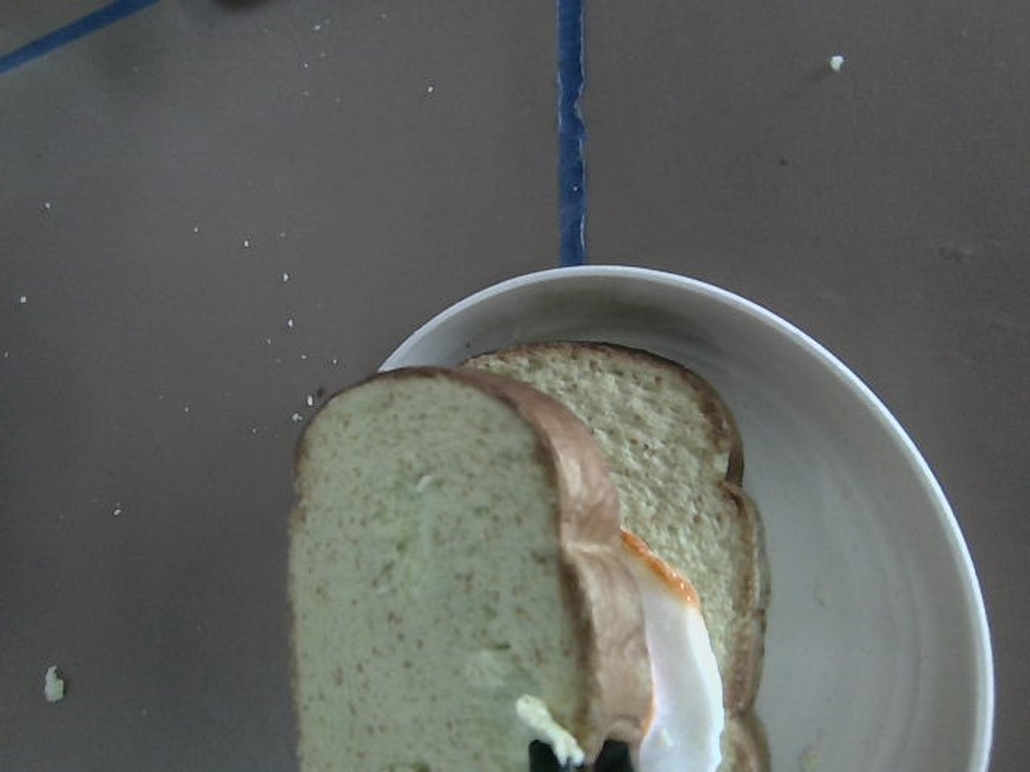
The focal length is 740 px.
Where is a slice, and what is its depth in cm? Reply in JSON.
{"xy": [462, 587], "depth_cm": 14.2}
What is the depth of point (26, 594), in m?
0.398
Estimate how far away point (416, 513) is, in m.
0.147
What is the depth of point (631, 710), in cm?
13.6
